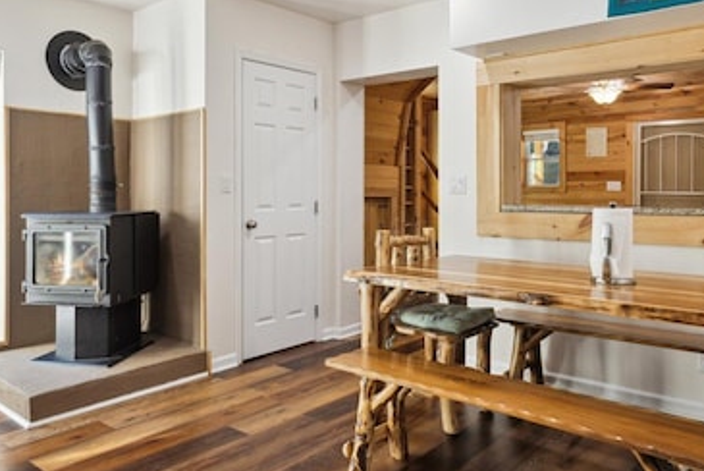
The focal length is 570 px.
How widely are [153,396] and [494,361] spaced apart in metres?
2.08

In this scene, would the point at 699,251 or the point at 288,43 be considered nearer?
the point at 699,251

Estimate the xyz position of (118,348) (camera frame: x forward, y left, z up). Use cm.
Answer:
(352, 145, -69)

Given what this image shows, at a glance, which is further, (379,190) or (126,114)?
(379,190)

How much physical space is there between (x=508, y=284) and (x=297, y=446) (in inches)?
49.7

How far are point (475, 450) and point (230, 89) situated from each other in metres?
2.66

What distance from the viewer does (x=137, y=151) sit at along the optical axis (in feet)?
13.7

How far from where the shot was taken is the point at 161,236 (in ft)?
12.9

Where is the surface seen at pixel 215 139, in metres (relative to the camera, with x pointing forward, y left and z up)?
(3.74, 0.92, 0.64)

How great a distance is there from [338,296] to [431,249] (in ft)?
5.84

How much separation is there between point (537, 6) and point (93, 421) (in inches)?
126

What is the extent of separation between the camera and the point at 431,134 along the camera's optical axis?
633 cm

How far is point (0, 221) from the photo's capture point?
3650mm

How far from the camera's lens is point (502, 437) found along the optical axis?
285 cm

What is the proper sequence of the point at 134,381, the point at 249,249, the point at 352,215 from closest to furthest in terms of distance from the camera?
the point at 134,381 → the point at 249,249 → the point at 352,215

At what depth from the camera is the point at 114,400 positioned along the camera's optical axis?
3.22 metres

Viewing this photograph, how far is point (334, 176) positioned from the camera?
4.60 m

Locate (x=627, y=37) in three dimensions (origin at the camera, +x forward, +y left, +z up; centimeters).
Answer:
(302, -145, 105)

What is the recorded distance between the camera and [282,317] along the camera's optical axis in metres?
4.29

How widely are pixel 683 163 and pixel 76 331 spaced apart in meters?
5.82

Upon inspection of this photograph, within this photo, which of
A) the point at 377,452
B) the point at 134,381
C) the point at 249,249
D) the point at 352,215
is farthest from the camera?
the point at 352,215

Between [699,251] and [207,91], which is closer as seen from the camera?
[699,251]

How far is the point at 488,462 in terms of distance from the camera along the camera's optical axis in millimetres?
2585
